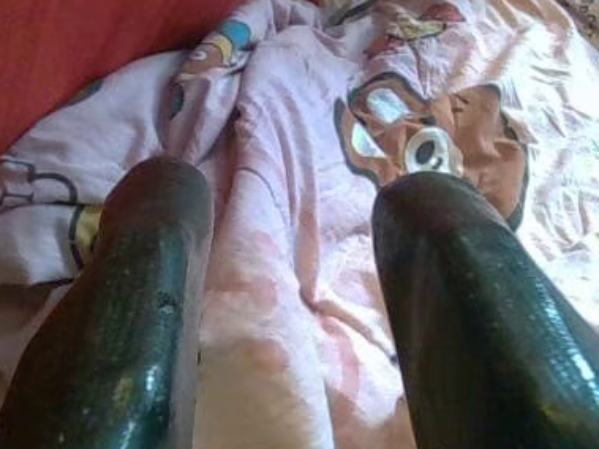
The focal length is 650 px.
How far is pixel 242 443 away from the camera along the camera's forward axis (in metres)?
0.330

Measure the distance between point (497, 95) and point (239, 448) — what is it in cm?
40.6

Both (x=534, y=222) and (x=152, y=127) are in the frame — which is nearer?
(x=152, y=127)

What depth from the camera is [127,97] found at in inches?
17.25

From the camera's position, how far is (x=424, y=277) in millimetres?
82

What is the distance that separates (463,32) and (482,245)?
2.089 feet

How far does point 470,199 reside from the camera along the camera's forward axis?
0.298 feet

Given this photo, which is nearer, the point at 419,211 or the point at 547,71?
the point at 419,211

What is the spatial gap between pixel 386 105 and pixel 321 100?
94mm

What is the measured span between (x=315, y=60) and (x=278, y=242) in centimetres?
25.2

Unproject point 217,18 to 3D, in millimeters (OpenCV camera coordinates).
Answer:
(-72, -177, 531)

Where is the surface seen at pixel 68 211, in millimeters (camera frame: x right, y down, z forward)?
(-137, -7, 368)

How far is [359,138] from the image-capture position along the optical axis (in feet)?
1.689

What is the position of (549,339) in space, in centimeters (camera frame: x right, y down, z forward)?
(2.3, 1.1, 6.3)

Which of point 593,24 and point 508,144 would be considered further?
point 593,24

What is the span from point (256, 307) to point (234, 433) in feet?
0.208

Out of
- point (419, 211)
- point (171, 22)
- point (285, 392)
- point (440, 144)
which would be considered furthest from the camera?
point (440, 144)

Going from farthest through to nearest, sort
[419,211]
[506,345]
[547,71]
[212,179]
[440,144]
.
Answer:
[547,71] → [440,144] → [212,179] → [419,211] → [506,345]

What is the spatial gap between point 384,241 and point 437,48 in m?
0.581

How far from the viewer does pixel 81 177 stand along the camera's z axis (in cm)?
37.7

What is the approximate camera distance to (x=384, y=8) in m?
0.733

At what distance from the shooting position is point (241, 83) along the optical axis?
47.0cm

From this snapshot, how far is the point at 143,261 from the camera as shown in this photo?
0.069 metres
